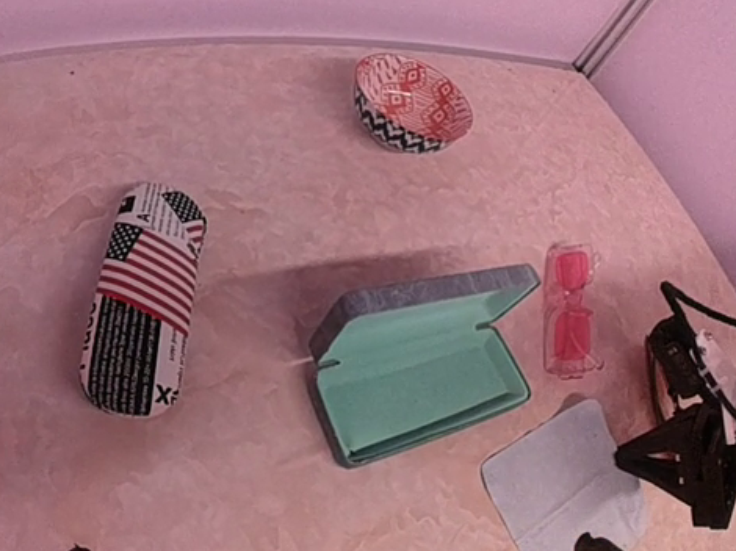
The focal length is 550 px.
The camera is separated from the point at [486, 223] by 515 mm.
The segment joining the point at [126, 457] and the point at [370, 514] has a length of 153 mm.
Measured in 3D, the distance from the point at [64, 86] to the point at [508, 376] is 441 mm.
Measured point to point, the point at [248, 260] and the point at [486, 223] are 237 mm apart.
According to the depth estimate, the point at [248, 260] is 390 mm from the camera.
